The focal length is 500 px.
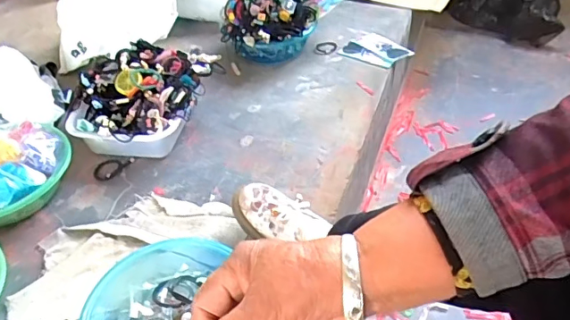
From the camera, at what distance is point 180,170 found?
0.931 m

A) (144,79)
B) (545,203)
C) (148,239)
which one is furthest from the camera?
(144,79)

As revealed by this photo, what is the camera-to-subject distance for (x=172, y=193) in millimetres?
883

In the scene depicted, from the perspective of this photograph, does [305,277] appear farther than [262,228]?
No

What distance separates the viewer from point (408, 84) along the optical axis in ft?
4.722

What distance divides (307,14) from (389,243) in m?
0.934

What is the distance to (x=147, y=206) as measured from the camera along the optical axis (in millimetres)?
851

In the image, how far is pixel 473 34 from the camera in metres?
1.633

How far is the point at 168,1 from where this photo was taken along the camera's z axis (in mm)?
1266

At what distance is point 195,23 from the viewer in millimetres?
1361

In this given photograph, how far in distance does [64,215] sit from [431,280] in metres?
0.727

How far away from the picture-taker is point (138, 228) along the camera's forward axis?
0.812m

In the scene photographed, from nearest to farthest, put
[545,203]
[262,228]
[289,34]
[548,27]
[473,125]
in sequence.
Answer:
[545,203] < [262,228] < [289,34] < [473,125] < [548,27]

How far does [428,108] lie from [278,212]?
773mm

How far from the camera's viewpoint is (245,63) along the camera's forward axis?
1169 millimetres

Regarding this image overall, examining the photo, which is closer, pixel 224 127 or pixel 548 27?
pixel 224 127

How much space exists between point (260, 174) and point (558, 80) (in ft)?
3.164

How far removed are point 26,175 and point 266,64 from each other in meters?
0.589

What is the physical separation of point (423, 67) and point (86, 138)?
0.991 metres

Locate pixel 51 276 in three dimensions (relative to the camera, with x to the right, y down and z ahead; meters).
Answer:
(-0.354, 0.177, 0.752)

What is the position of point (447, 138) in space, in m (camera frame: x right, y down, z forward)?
(0.406, -0.055, 1.243)

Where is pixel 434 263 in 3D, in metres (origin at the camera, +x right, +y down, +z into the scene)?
(0.084, 0.058, 0.280)

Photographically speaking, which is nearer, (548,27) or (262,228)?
(262,228)
